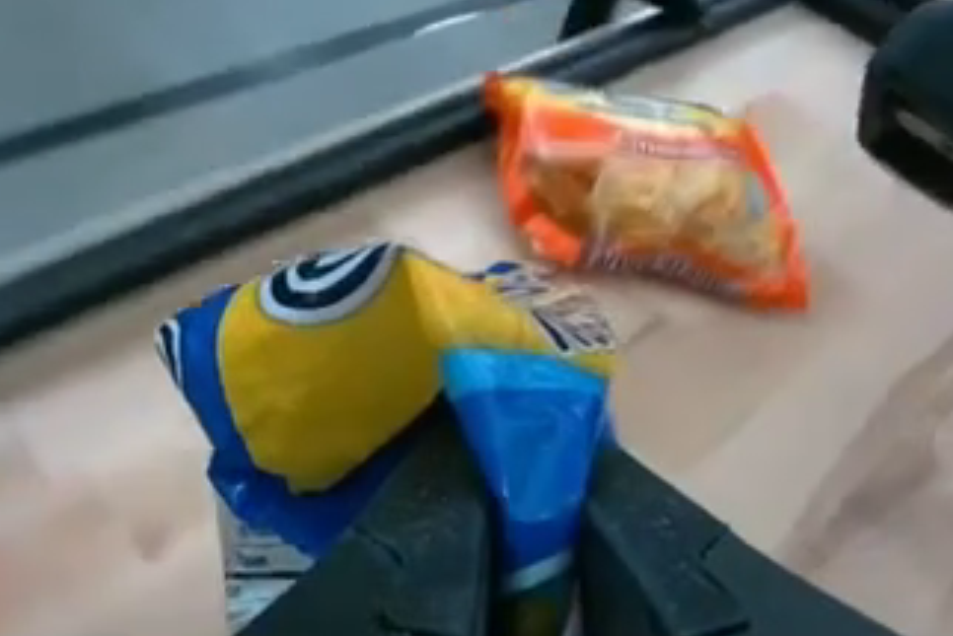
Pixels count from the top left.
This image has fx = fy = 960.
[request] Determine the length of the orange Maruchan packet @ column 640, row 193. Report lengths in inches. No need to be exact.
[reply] That's around 5 inches.
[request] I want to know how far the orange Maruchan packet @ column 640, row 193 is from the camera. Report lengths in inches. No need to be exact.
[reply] It's 16 inches away.
